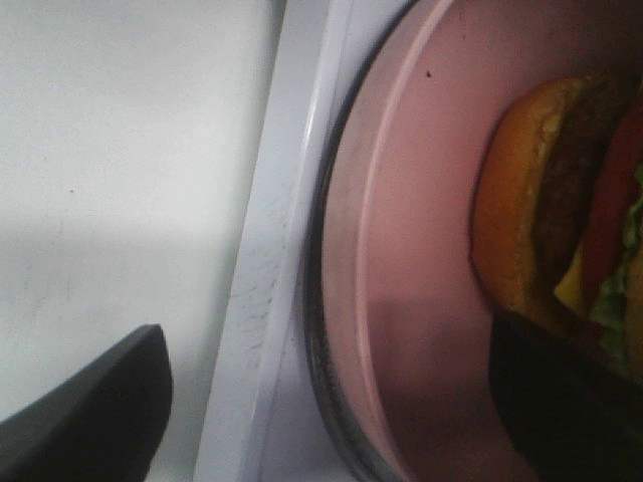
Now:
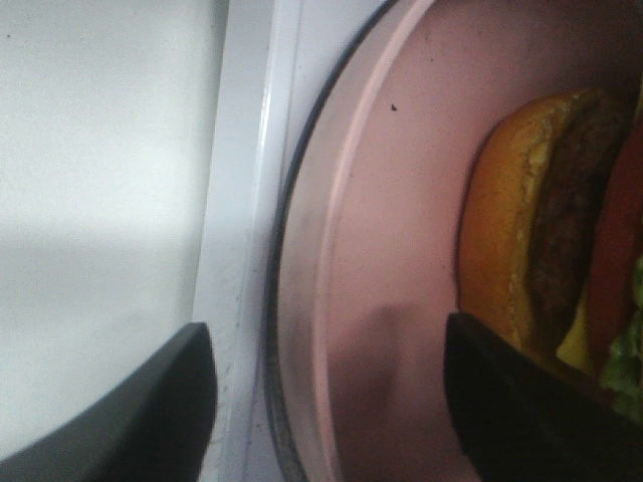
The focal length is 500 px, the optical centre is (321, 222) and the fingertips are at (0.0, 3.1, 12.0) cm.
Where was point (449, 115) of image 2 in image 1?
[476, 88]
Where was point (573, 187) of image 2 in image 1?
[579, 150]
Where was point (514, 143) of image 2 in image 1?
[531, 112]
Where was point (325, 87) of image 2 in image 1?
[373, 49]
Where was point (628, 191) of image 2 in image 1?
[626, 150]
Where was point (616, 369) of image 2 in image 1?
[604, 305]
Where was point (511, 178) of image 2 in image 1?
[526, 142]
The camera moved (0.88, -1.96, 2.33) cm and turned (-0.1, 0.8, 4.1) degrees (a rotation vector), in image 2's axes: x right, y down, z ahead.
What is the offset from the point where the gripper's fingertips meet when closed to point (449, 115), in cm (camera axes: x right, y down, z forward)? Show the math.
In image 1: (476, 88)
Lens distortion: small
Corrected for the turn = (476, 88) rotated by (0.1, -0.8, -4.1) degrees = (459, 77)
Shift in y = 77 - 115 = -38 px
Pixels from centre = 77 - 222 = -145 px
Depth = (focal length × move down - pixels from centre × move ahead) / shift = (500 × (-1.96) - (-145) × 2.33) / (-38) = (-980 - (-337.85)) / (-38) = -642.15 / (-38) = 16.9 cm
Right of the camera = (x - centre x) × depth / focal length = (449 - 321) × 16.9 / 500 = 4.3 cm
Down from the camera = (y - centre y) × depth / focal length = (115 - 222) × 16.9 / 500 = -3.6 cm
Offset = (right, down, depth) - fingertips = (4.3, -3.6, 16.9) - (0.0, 3.1, 12.0) = (4.3, -6.7, 4.9) cm
Is that point where the fingertips would close? no
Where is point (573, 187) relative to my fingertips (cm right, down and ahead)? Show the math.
In image 1: (579, 150)
Lens distortion: small
Corrected for the turn = (579, 150) rotated by (0.1, -0.8, -4.1) degrees = (565, 132)
Shift in y = 132 - 187 = -55 px
Pixels from centre = 132 - 222 = -90 px
Depth = (focal length × move down - pixels from centre × move ahead) / shift = (500 × (-1.96) - (-90) × 2.33) / (-55) = (-980 - (-209.7)) / (-55) = -770.3 / (-55) = 14.0 cm
Right of the camera = (x - centre x) × depth / focal length = (573 - 321) × 14.0 / 500 = 7.1 cm
Down from the camera = (y - centre y) × depth / focal length = (187 - 222) × 14.0 / 500 = -1.0 cm
Offset = (right, down, depth) - fingertips = (7.1, -1.0, 14.0) - (0.0, 3.1, 12.0) = (7.1, -4.1, 2.0) cm
Is that point where the fingertips would close? no
